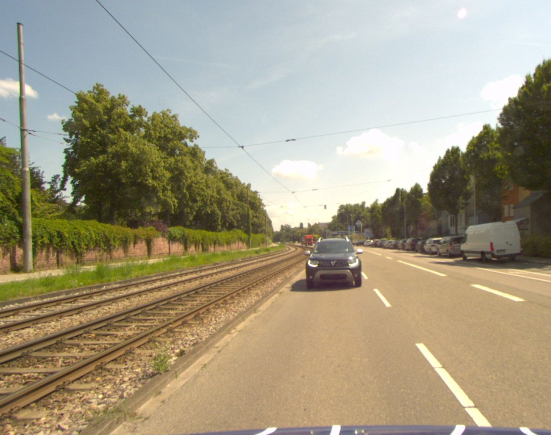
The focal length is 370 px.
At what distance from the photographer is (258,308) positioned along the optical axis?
29.2 ft

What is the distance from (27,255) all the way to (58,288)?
7884 millimetres

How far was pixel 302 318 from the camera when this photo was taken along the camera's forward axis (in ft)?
25.4

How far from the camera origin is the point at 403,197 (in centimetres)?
7182

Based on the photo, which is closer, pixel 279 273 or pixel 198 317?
pixel 198 317

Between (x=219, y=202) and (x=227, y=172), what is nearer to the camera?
(x=219, y=202)

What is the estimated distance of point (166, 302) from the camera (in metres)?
10.5

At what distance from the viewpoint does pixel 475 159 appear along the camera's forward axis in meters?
32.5

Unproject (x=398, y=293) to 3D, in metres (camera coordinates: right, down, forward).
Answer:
(3.75, 2.28, 10.39)

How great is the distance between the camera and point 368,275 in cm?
1605

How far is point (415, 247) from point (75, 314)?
135ft

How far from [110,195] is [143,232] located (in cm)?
608

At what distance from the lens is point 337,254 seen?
1320 cm

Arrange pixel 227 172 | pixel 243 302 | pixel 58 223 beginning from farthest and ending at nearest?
pixel 227 172 → pixel 58 223 → pixel 243 302

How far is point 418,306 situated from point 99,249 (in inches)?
891

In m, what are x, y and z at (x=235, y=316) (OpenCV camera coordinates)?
(-0.82, 2.24, 8.42)

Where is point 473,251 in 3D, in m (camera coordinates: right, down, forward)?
(14.28, 2.41, 24.13)

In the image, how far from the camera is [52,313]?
35.0 feet

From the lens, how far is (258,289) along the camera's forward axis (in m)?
13.3

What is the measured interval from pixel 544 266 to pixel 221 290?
1722 centimetres

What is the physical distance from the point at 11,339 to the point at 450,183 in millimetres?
44030

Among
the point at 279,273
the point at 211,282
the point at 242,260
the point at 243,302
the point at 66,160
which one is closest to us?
the point at 243,302

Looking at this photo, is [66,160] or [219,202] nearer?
[66,160]
